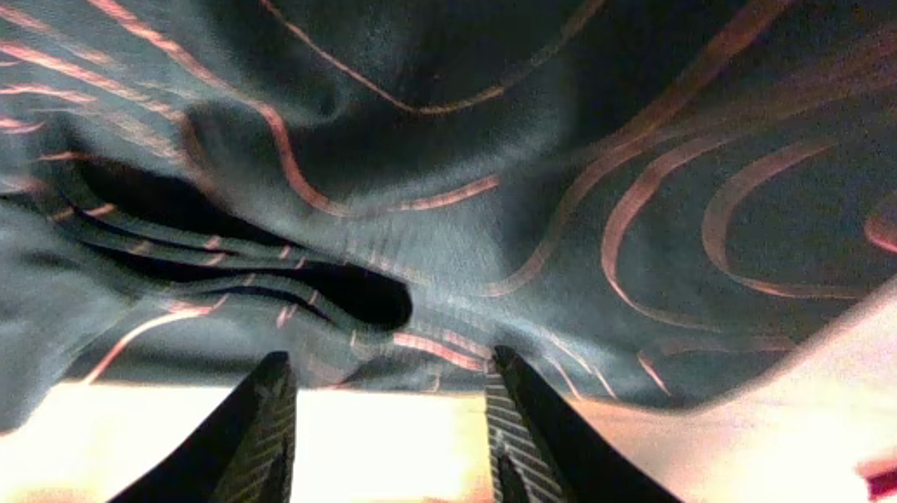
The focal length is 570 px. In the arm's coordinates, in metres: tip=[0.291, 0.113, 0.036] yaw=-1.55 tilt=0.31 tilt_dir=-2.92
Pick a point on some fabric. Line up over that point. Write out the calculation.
Fabric: at (379, 127)
Where the gripper would land: (374, 199)
Error right in the image ≈ 0.001 m
Error up in the image ≈ 0.019 m
Image right, in the arm's axes = (cos(yaw), sin(yaw)) = (cos(-1.55), sin(-1.55)) = (0.021, -1.000)
Image up, in the arm's axes = (-sin(yaw), cos(yaw)) = (1.000, 0.021)
Move = error right × image right + error up × image up = 0.001 × (0.021, -1.000) + 0.019 × (1.000, 0.021) = (0.019, -0.001) m
New position = tip + move = (0.291, 0.113) + (0.019, -0.001) = (0.310, 0.112) m
Distance to move = √(0.019² + (-0.001)²) = 0.019 m
Already lined up (within 0.02 m)? 0.019 < 0.02, so yes
